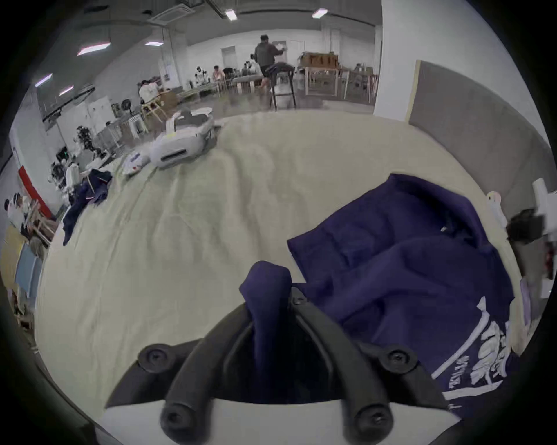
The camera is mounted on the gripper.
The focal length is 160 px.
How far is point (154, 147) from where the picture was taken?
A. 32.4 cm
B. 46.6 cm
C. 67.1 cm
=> A. 32.4 cm
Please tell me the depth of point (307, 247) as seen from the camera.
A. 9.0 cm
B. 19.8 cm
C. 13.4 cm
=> B. 19.8 cm
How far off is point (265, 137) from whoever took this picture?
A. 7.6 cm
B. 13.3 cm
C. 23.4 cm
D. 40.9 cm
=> D. 40.9 cm
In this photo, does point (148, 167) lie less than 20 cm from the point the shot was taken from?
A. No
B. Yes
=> A. No
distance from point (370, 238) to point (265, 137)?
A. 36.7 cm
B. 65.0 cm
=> A. 36.7 cm
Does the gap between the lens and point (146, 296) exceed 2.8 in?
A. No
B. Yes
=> B. Yes
